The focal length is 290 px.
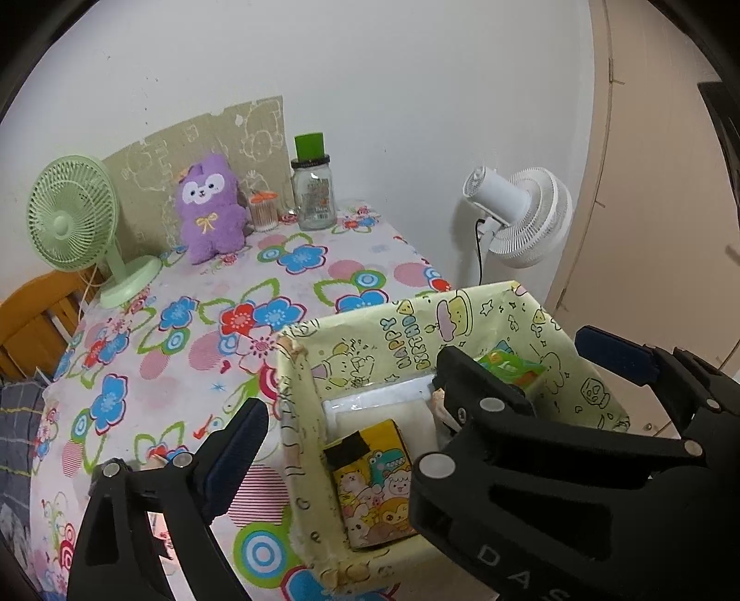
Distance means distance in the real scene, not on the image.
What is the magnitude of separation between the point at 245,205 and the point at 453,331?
0.531 m

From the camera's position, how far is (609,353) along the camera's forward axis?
11.1 centimetres

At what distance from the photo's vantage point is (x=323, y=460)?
159 millimetres

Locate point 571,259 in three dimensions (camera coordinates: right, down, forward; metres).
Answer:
(0.835, -0.269, 0.965)

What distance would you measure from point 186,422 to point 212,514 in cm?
22.7

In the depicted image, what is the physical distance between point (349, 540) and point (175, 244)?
0.690 metres

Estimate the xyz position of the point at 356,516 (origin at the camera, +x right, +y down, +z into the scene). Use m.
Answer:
(-0.010, 0.114, 0.140)

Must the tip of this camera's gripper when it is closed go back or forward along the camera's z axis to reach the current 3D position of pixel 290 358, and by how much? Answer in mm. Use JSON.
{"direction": "forward", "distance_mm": 41}

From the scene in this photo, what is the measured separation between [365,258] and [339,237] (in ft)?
0.302

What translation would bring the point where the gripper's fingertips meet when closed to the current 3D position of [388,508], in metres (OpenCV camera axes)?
(0.009, 0.071, 0.007)

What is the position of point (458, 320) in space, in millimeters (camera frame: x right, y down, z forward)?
(67, -2, 217)

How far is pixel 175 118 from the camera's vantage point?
360 mm

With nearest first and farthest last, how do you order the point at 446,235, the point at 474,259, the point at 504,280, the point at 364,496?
the point at 364,496, the point at 446,235, the point at 474,259, the point at 504,280

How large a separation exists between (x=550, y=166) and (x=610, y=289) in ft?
1.680

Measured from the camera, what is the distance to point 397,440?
0.538 ft

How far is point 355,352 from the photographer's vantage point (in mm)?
208

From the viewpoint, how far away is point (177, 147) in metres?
0.406

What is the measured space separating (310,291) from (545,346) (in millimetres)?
294

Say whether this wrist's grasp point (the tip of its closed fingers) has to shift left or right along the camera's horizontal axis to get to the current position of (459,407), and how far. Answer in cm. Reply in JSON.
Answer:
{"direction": "right", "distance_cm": 2.7}

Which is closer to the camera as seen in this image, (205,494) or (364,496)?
(205,494)

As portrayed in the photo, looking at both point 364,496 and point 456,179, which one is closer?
point 364,496

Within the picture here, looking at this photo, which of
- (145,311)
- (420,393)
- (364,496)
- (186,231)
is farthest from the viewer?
(186,231)

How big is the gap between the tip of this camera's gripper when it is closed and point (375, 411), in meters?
0.097

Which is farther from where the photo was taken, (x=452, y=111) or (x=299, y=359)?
(x=452, y=111)

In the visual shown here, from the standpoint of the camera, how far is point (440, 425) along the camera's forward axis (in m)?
0.206

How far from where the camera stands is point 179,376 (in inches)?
10.79

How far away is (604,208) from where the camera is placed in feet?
2.380
